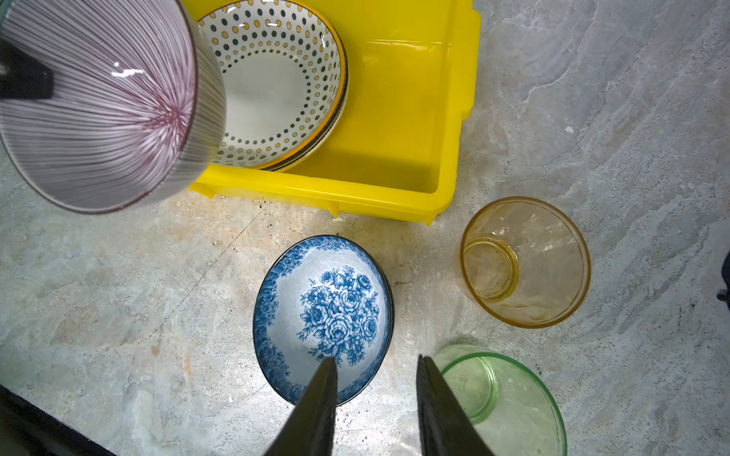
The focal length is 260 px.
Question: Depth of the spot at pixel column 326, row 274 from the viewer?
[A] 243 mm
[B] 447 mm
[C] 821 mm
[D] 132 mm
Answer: [A] 243 mm

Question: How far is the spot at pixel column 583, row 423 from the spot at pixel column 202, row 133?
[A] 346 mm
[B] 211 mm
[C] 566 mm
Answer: [A] 346 mm

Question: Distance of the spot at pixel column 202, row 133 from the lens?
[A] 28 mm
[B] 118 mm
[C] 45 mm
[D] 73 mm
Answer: [B] 118 mm

